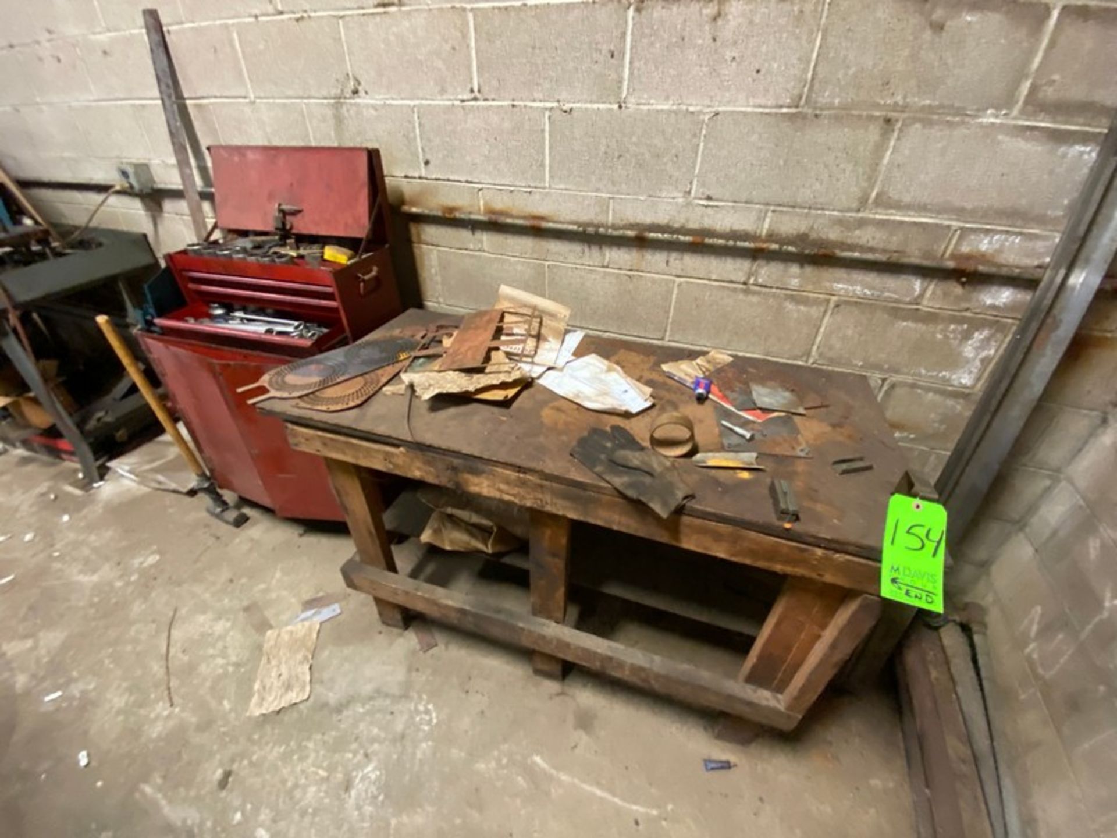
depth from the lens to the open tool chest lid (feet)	5.6
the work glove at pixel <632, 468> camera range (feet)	3.6
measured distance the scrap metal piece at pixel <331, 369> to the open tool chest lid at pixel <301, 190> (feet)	2.3
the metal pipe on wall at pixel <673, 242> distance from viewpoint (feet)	5.1
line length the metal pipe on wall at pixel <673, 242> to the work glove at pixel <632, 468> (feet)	2.5
